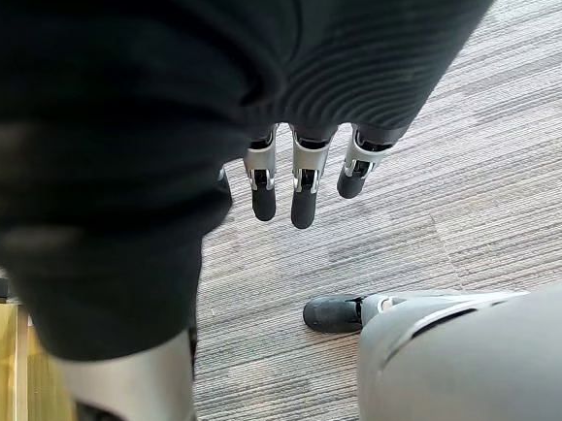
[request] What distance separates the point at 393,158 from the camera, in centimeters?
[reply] 58.5 cm.
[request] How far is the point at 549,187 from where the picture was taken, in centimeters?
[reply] 49.6 cm.
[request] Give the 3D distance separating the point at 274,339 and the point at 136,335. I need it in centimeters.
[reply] 53.1 cm.
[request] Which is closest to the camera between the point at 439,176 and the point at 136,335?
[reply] The point at 136,335.
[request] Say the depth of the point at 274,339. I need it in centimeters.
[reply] 53.5 cm.
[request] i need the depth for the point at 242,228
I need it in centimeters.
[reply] 62.1 cm.
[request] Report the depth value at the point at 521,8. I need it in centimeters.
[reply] 61.9 cm.
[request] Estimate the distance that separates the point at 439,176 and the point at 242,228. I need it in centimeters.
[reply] 39.8 cm.
